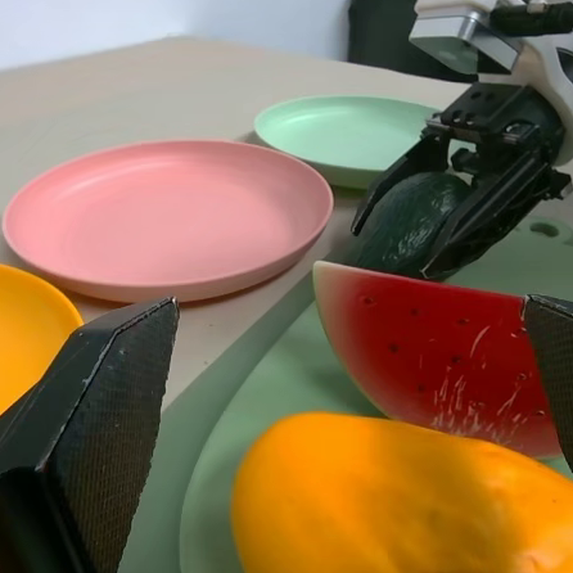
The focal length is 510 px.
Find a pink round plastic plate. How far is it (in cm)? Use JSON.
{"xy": [190, 221], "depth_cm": 32.5}
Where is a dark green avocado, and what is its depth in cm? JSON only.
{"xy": [392, 244], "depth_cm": 23.7}
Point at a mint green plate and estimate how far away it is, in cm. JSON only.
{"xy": [321, 132], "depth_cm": 47.5}
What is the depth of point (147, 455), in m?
0.084
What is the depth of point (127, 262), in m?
0.282
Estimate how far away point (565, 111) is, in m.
0.234
